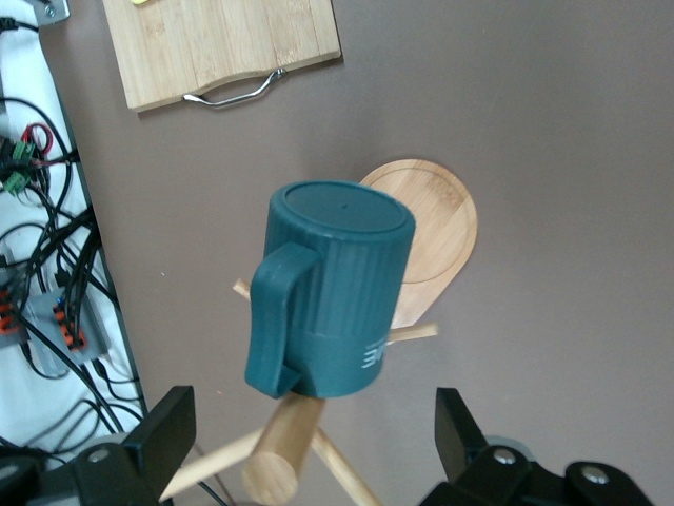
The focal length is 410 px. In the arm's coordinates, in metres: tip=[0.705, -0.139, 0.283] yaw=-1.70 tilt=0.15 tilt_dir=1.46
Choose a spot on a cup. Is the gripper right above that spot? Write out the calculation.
Cup: pixel (329, 276)
Going straight down, the gripper lands at: (334, 369)
Error right in the image ≈ 0.001 m
Error up in the image ≈ 0.052 m
Image right, in the arm's axes = (cos(yaw), sin(yaw)) = (cos(-1.70), sin(-1.70)) = (-0.129, -0.992)
Image up, in the arm's axes = (-sin(yaw), cos(yaw)) = (0.992, -0.129)
Move = error right × image right + error up × image up = 0.001 × (-0.129, -0.992) + 0.052 × (0.992, -0.129) = (0.051, -0.008) m
Goal = tip + move = (0.705, -0.139) + (0.051, -0.008) = (0.756, -0.147) m
Distance to move = √(0.051² + (-0.008)²) = 0.052 m
Lined up (within 0.02 m)? 0.052 ≥ 0.02, so no
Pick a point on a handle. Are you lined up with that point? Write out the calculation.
Handle: pixel (284, 266)
Going straight down, the gripper lands at: (334, 369)
Error right in the image ≈ -0.015 m
Error up in the image ≈ 0.058 m
Image right, in the arm's axes = (cos(yaw), sin(yaw)) = (cos(-1.70), sin(-1.70)) = (-0.129, -0.992)
Image up, in the arm's axes = (-sin(yaw), cos(yaw)) = (0.992, -0.129)
Move = error right × image right + error up × image up = -0.015 × (-0.129, -0.992) + 0.058 × (0.992, -0.129) = (0.059, 0.007) m
Goal = tip + move = (0.705, -0.139) + (0.059, 0.007) = (0.764, -0.132) m
Distance to move = √(0.059² + 0.007²) = 0.059 m
Lined up (within 0.02 m)? 0.059 ≥ 0.02, so no
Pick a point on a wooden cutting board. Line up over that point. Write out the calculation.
Wooden cutting board: pixel (179, 47)
Going straight down, the gripper lands at: (334, 369)
Error right in the image ≈ -0.198 m
Error up in the image ≈ 0.263 m
Image right, in the arm's axes = (cos(yaw), sin(yaw)) = (cos(-1.70), sin(-1.70)) = (-0.129, -0.992)
Image up, in the arm's axes = (-sin(yaw), cos(yaw)) = (0.992, -0.129)
Move = error right × image right + error up × image up = -0.198 × (-0.129, -0.992) + 0.263 × (0.992, -0.129) = (0.286, 0.162) m
Goal = tip + move = (0.705, -0.139) + (0.286, 0.162) = (0.991, 0.023) m
Distance to move = √(0.286² + 0.162²) = 0.329 m
Already lined up (within 0.02 m)? 0.329 ≥ 0.02, so no
